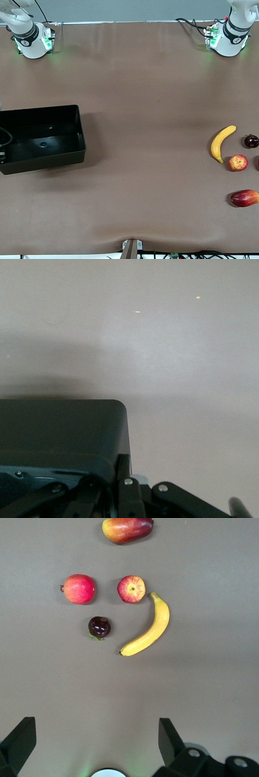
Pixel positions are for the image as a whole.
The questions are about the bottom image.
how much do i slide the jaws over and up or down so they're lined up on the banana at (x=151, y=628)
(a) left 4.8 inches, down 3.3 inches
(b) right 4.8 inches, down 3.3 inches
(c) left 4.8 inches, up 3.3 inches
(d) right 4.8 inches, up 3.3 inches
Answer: (d)
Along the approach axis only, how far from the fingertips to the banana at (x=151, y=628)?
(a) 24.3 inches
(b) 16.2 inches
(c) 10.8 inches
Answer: (b)
